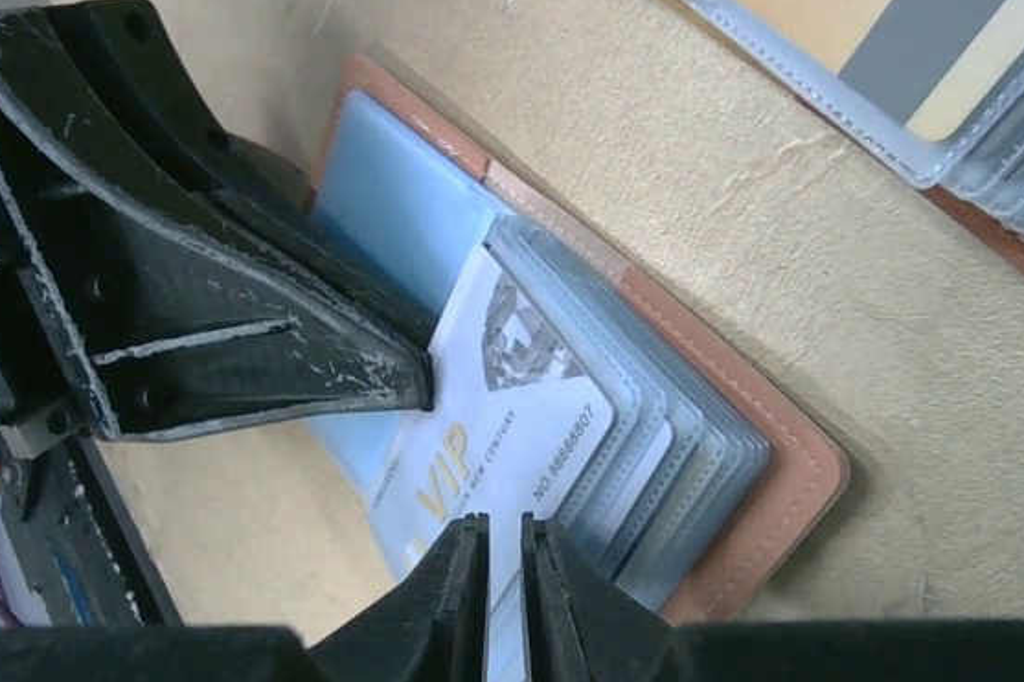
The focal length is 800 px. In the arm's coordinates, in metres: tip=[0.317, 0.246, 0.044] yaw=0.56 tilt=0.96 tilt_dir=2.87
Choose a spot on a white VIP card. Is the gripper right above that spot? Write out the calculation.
White VIP card: pixel (502, 431)
Spot straight below the gripper: (543, 486)
Gap right in the picture ≈ -0.014 m
Gap up in the picture ≈ 0.008 m
Picture right, in the arm's axes = (cos(yaw), sin(yaw)) = (cos(0.56), sin(0.56)) = (0.847, 0.531)
Picture up, in the arm's axes = (-sin(yaw), cos(yaw)) = (-0.531, 0.847)
Move = gap right × picture right + gap up × picture up = -0.014 × (0.847, 0.531) + 0.008 × (-0.531, 0.847) = (-0.016, -0.001) m
Target = tip + move = (0.317, 0.246) + (-0.016, -0.001) = (0.301, 0.245) m
Length of the move = √((-0.016)² + (-0.001)²) = 0.016 m
Lined up (within 0.02 m)? 0.016 < 0.02, so yes
